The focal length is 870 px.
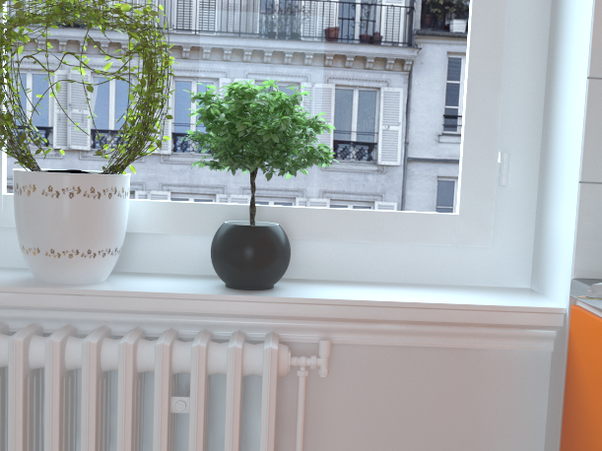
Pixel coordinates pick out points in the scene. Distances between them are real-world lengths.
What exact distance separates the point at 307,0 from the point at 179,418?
0.87 meters

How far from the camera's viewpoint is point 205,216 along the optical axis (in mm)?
1818

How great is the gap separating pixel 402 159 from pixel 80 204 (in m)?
0.66

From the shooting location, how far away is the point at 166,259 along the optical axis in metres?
1.85

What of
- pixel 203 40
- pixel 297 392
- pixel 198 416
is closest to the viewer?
pixel 198 416

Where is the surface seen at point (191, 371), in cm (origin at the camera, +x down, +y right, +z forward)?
(26, -19, 155)

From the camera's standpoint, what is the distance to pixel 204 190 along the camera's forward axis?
5.99 ft

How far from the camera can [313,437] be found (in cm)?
170

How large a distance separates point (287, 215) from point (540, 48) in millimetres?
633

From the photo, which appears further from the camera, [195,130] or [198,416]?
[195,130]

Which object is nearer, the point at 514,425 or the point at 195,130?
the point at 514,425

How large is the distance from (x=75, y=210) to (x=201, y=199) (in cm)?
30

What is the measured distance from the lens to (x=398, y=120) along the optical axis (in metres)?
1.82

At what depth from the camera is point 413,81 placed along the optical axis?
181 cm

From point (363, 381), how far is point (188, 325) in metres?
0.35

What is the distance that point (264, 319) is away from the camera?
1.65 metres

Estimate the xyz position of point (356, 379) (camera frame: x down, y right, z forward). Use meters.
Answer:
(0.30, 0.11, 1.69)

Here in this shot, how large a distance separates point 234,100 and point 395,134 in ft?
1.23

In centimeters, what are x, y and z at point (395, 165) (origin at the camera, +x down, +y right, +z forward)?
(-12, 20, 182)

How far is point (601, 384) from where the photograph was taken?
4.61 feet

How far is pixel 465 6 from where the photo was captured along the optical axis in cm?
180

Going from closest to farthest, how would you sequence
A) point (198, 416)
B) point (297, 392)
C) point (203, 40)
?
point (198, 416)
point (297, 392)
point (203, 40)

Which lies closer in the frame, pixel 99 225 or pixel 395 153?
pixel 99 225
